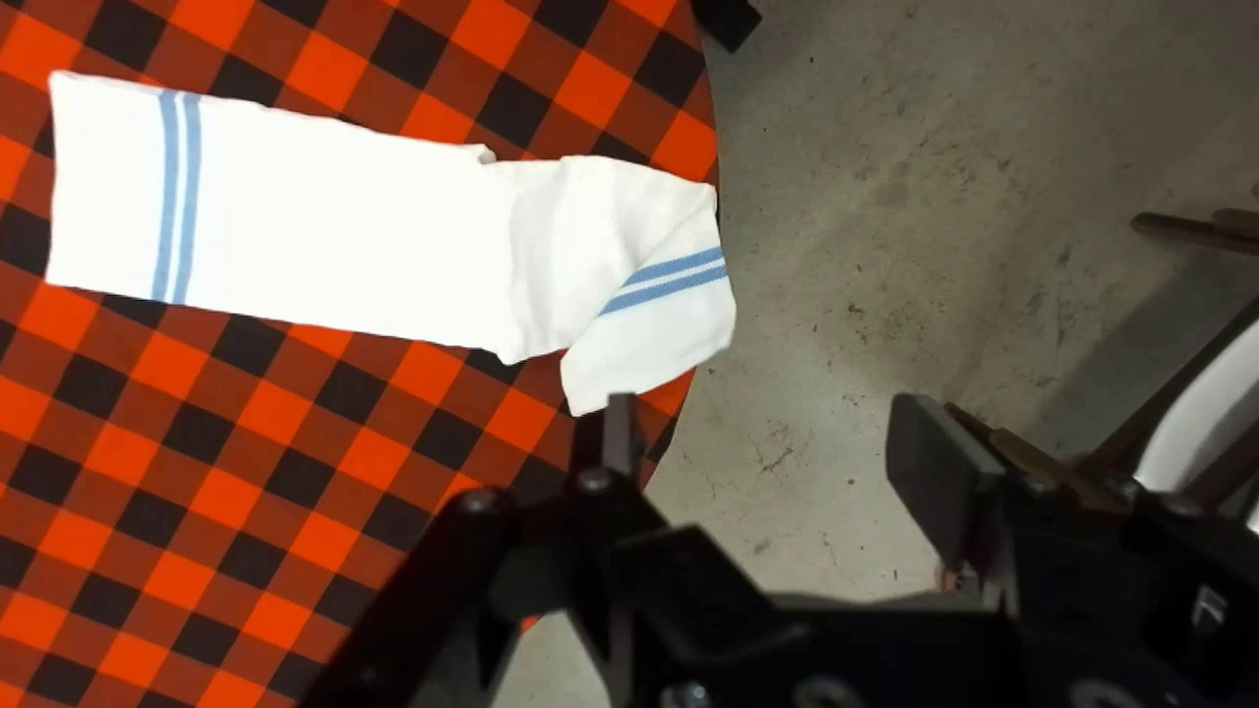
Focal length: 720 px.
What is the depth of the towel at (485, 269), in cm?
49.7
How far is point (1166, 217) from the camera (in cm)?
136.2
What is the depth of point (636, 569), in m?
0.096
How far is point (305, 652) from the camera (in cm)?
59.1
